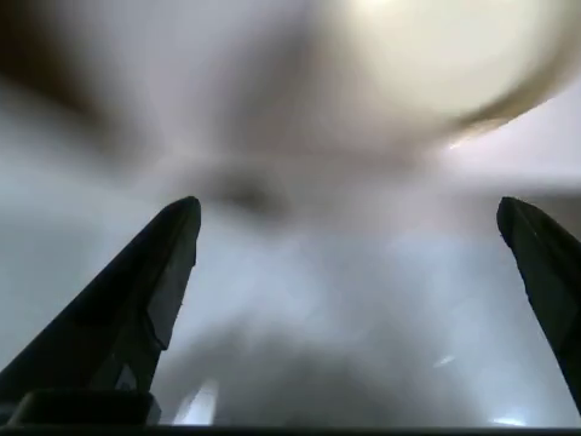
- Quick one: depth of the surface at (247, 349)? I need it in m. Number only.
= 0.68
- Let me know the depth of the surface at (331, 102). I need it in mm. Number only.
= 277
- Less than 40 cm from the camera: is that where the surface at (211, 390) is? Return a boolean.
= false
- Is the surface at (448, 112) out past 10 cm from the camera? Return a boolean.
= true
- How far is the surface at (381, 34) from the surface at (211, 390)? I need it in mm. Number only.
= 633
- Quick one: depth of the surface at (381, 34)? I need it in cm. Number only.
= 27
